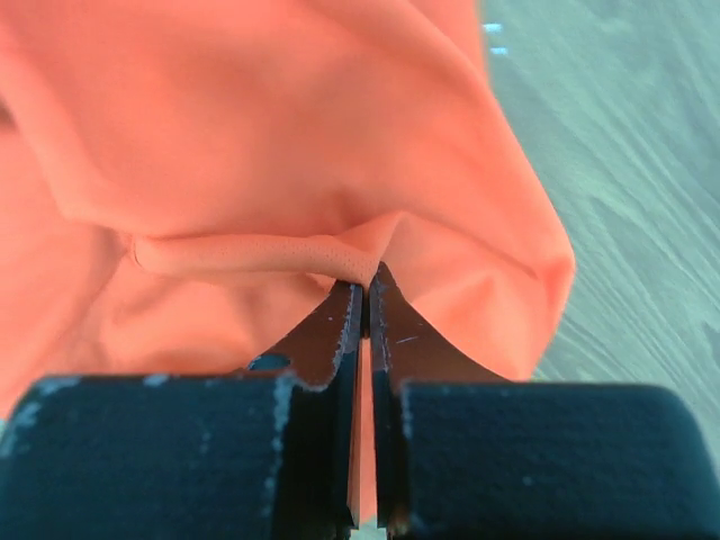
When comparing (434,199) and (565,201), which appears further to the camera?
(565,201)

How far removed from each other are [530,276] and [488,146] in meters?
0.069

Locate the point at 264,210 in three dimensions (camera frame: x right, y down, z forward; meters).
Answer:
(-0.039, -0.014, 0.179)

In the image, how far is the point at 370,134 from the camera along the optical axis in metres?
0.190

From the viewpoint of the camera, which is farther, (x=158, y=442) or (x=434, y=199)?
(x=434, y=199)

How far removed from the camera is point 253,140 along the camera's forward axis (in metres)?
0.179

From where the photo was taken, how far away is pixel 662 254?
0.286 metres

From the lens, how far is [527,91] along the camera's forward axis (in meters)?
0.241

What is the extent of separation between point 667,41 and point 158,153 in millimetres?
289

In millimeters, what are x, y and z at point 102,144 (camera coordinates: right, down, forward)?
(-95, -37, 164)

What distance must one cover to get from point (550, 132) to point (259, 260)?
183 millimetres

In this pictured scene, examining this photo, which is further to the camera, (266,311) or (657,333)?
(657,333)

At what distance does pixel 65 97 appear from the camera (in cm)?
16.1

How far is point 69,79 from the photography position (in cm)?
16.2

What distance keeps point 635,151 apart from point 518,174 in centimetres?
10.7

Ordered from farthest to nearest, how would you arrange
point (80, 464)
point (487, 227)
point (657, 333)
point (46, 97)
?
point (657, 333) → point (487, 227) → point (46, 97) → point (80, 464)

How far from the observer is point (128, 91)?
169 mm

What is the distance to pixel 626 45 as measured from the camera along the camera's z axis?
256mm

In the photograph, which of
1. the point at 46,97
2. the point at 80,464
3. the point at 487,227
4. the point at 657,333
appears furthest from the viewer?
the point at 657,333

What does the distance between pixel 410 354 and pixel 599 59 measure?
0.812ft

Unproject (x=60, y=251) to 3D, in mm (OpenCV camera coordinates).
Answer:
(-117, 3, 171)

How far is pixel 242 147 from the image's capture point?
0.177m

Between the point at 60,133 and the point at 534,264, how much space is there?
21.2cm
